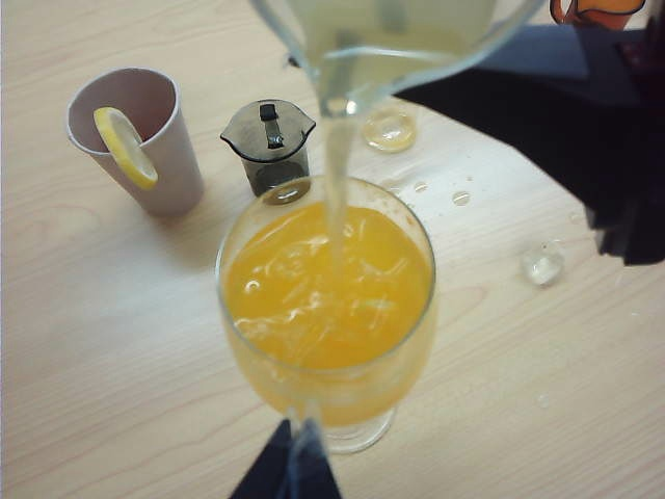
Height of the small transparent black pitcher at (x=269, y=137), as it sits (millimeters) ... 61
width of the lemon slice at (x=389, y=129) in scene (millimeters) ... 47
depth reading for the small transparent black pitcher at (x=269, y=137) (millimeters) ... 381
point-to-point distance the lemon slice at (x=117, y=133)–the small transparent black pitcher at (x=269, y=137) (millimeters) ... 133
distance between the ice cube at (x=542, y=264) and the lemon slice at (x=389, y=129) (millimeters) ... 172
